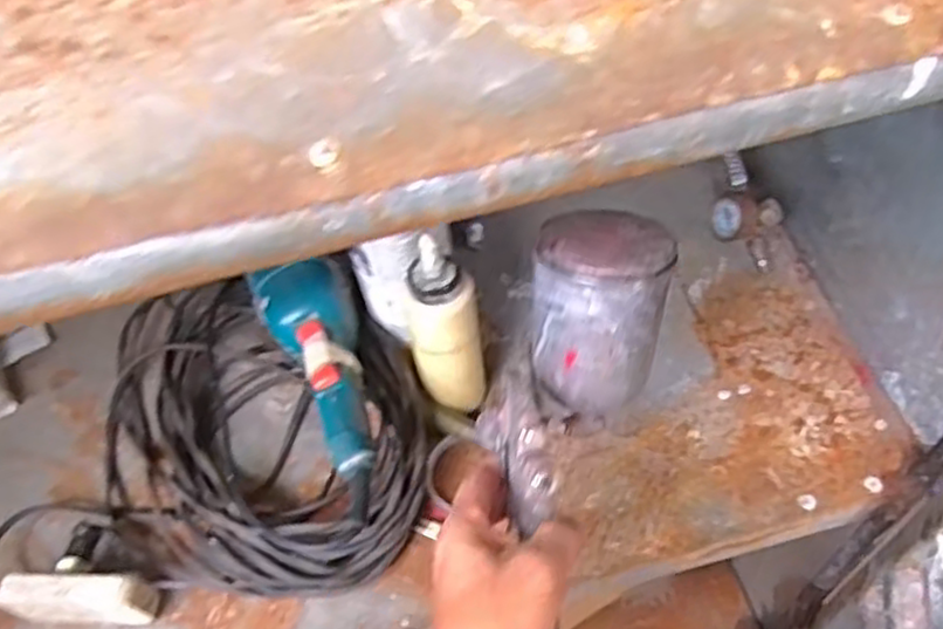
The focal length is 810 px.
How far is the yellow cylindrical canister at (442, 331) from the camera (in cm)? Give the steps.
Edges: (439, 226), (462, 414)
Real size ≈ 14.5 cm
Size in the image = √((462 - 439)² + (414 - 226)²) = 189 px
Distance = focal length × real size / size in the image = 810 × 14.5 / 189 = 62.1 cm
